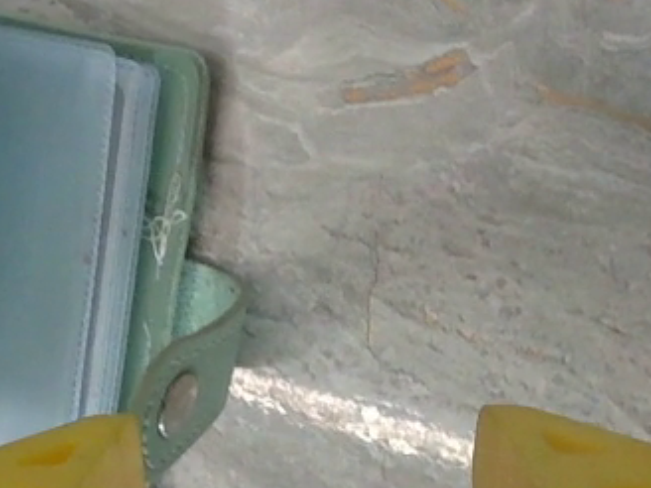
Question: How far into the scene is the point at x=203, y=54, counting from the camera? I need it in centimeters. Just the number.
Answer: 15.0

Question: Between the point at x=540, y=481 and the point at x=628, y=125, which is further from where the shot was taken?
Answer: point at x=628, y=125

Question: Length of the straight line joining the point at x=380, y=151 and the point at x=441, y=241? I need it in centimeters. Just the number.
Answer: 1.9

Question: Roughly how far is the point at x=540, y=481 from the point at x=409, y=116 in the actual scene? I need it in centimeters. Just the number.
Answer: 7.5

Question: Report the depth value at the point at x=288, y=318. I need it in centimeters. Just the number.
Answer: 15.3

